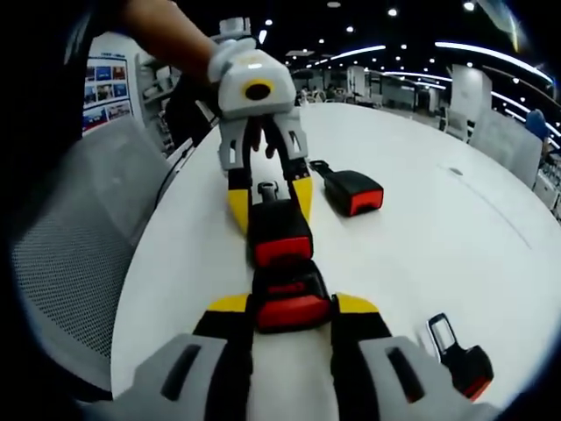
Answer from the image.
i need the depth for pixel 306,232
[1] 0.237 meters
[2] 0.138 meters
2
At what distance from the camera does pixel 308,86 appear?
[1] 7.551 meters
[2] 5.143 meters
2
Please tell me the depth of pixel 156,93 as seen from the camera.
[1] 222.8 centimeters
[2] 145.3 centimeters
2
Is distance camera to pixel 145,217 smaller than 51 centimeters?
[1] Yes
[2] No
1
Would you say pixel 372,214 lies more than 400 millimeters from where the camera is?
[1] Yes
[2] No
2
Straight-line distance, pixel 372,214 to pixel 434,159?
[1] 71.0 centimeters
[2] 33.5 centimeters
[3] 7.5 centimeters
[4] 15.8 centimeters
2
